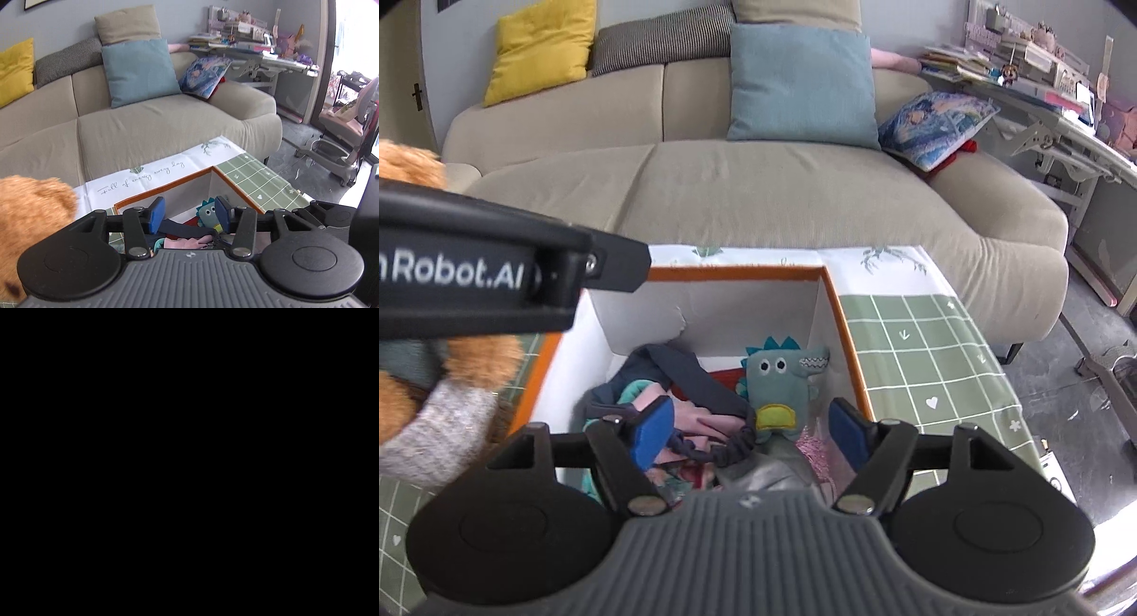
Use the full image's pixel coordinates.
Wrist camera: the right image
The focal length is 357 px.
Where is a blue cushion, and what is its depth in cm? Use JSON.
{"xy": [802, 85], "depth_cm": 82.0}
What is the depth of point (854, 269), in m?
0.482
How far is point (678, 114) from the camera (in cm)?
94.9
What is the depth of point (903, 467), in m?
0.069
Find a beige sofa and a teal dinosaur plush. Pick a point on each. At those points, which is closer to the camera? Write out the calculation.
Beige sofa: pixel (758, 190), depth ≈ 63.5 cm
Teal dinosaur plush: pixel (782, 384), depth ≈ 26.8 cm
Compare the depths: 26.8 < 63.5
Closer to the camera: teal dinosaur plush
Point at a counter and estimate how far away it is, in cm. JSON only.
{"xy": [924, 360], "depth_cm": 35.9}
